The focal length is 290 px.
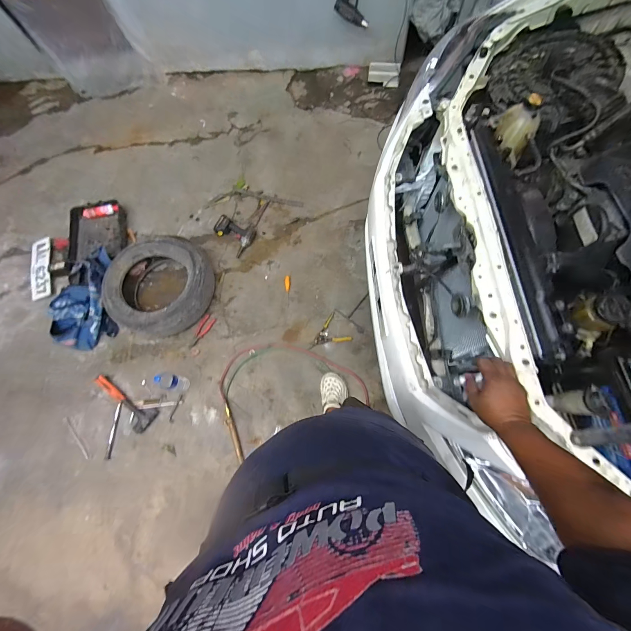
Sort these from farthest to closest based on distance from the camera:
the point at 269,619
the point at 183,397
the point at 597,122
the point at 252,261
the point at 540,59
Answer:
the point at 252,261 > the point at 183,397 > the point at 540,59 > the point at 597,122 > the point at 269,619

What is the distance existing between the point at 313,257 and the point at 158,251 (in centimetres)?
84.4

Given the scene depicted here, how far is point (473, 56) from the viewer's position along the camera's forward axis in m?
0.915

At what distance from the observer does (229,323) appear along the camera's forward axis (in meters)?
1.521

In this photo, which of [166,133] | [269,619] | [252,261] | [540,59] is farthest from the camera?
[166,133]

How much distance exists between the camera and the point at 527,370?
2.046 ft

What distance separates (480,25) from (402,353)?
1.093 meters

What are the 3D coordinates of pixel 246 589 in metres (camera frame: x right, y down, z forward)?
(-0.051, 0.203, 0.215)

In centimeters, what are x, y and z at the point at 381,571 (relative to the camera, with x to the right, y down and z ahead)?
(4.1, 15.9, 18.1)

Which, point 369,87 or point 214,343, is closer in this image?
point 214,343

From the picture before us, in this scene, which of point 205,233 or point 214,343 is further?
point 205,233

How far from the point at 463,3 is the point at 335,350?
6.805 ft

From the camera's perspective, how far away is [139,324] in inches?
53.83

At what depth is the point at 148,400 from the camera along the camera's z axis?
1399 mm

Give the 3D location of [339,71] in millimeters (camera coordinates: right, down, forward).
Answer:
(168, -1687, 2011)

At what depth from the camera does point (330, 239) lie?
166.8 cm

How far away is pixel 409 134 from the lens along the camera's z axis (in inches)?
37.45

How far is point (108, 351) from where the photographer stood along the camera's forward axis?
1495 millimetres

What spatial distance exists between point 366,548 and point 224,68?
2.738m

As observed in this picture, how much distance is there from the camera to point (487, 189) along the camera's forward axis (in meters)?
0.750

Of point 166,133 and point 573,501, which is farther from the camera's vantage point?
point 166,133

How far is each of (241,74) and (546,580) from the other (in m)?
2.691

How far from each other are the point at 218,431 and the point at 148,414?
34.8cm
